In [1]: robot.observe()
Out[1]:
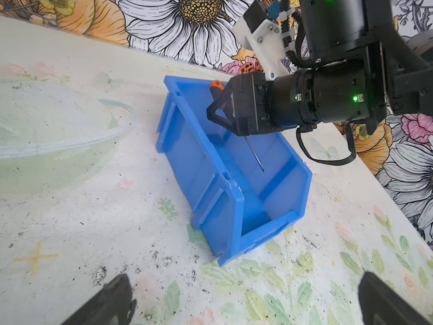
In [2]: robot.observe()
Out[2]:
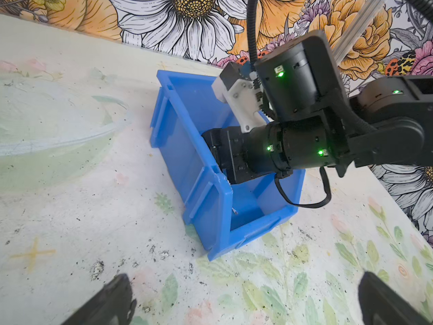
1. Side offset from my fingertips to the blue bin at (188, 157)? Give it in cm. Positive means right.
-7
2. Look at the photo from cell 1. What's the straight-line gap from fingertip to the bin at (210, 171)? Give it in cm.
19
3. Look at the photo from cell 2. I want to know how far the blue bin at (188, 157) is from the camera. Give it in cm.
31
